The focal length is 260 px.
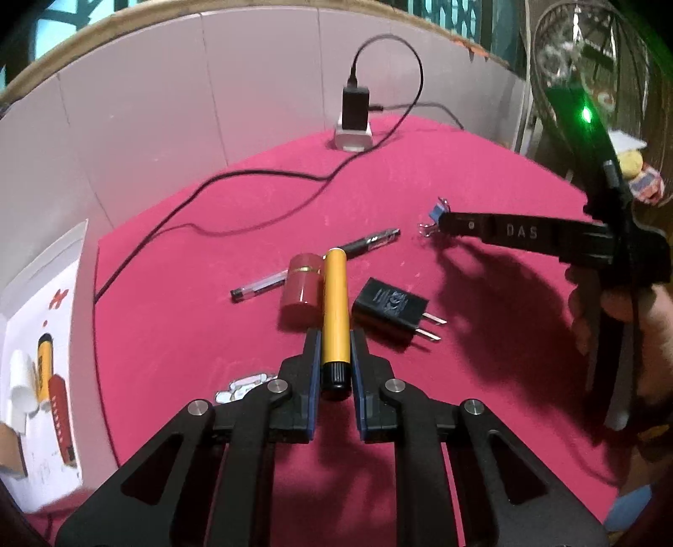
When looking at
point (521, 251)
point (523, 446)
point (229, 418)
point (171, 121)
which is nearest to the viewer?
point (523, 446)

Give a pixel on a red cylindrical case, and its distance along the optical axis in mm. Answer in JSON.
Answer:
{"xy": [302, 285], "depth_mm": 154}

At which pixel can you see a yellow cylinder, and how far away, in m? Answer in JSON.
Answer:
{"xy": [335, 307], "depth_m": 0.120}

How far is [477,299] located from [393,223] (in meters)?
0.11

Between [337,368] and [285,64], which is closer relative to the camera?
[337,368]

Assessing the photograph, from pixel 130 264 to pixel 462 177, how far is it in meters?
0.42

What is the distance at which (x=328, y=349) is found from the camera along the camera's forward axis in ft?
0.35

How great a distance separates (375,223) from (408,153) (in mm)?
193

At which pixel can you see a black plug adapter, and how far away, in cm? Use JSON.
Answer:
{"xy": [392, 309], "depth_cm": 15.2}

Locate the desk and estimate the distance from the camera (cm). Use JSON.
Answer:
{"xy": [210, 320], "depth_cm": 17.2}

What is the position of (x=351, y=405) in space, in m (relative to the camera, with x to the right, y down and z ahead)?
(0.010, 0.074, 0.134)

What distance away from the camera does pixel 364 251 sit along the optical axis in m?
0.21

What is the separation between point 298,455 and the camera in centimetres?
11.5

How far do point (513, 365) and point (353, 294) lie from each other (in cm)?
12.8

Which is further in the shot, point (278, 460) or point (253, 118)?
point (253, 118)

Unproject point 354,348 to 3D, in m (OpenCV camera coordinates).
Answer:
(0.009, 0.030, 0.104)

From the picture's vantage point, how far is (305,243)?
22.3 centimetres

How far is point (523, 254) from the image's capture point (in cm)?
21.0

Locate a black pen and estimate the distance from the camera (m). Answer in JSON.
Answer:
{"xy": [362, 245], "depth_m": 0.207}

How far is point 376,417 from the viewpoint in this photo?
69 millimetres

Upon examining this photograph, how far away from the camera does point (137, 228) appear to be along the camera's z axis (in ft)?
0.84

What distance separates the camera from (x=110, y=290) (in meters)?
0.19
